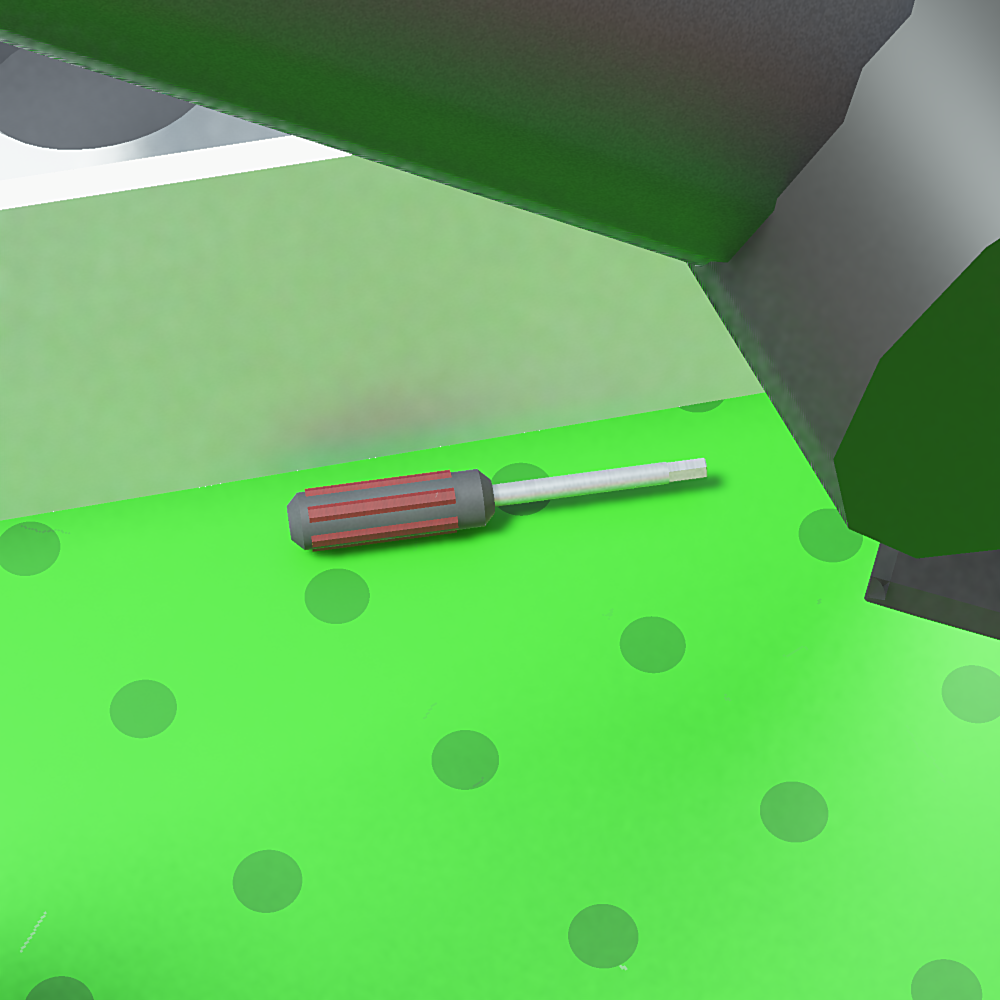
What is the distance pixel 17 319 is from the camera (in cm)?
65.5

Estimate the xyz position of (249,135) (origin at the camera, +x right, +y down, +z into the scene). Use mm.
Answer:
(-70, -102, 788)

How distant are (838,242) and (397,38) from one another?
0.184 ft

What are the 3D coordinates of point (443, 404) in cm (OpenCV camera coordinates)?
(-1.4, -2.4, 71.8)

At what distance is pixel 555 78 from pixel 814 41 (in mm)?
30

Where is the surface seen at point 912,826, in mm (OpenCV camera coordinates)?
(98, 78, 674)

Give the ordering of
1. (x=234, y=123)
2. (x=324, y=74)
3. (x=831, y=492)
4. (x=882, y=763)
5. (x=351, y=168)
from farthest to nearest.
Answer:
(x=234, y=123) > (x=882, y=763) > (x=351, y=168) > (x=831, y=492) > (x=324, y=74)

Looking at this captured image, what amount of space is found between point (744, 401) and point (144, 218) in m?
0.183

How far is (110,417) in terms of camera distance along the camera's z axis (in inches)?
27.32

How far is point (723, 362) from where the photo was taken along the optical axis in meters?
0.729

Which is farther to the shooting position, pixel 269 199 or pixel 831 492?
pixel 269 199

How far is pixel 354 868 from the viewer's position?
0.667 meters

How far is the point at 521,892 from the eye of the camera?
26.13 inches

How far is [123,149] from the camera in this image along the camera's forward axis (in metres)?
0.785

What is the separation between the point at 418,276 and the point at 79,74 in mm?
104

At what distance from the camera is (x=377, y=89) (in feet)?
1.018

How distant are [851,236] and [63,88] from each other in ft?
1.379

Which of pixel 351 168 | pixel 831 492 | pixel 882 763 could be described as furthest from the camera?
pixel 882 763

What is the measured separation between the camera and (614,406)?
735mm

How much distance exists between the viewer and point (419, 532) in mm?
709

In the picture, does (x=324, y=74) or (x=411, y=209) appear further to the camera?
(x=411, y=209)

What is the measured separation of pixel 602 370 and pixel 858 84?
400 millimetres

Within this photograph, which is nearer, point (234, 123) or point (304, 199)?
point (304, 199)
